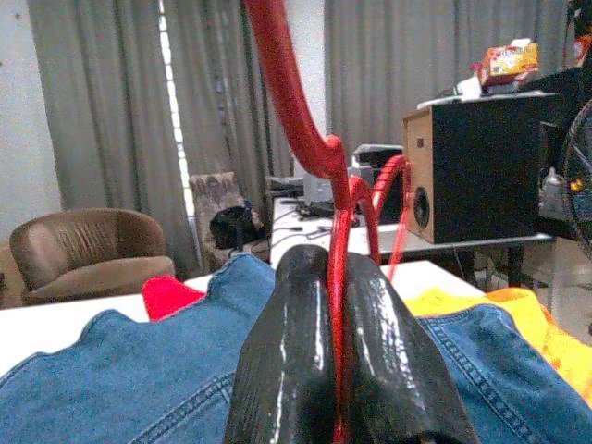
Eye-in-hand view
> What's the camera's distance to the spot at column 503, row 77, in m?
0.933m
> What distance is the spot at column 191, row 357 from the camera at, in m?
0.271m
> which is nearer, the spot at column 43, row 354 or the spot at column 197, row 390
the spot at column 197, row 390
